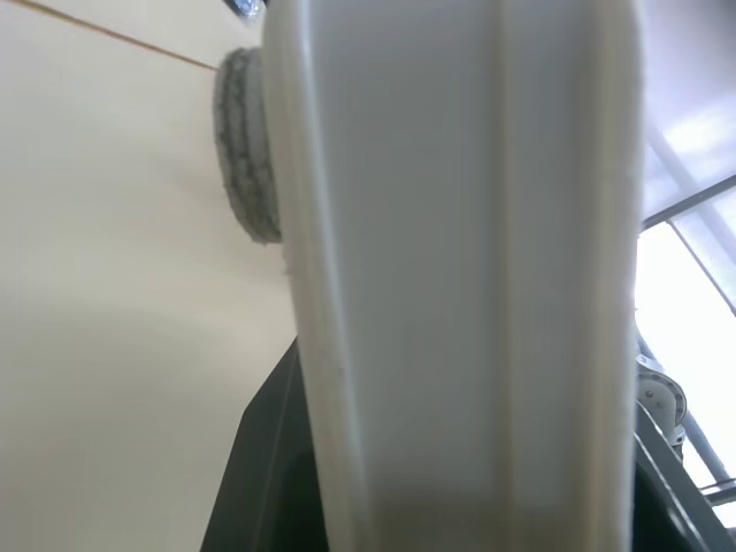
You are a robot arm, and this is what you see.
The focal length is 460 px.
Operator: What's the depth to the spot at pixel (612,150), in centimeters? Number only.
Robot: 5
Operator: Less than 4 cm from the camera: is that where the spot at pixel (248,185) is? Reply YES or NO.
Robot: NO
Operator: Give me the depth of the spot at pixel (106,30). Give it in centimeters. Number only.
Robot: 27
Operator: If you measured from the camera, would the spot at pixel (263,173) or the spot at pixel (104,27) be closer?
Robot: spot at pixel (263,173)
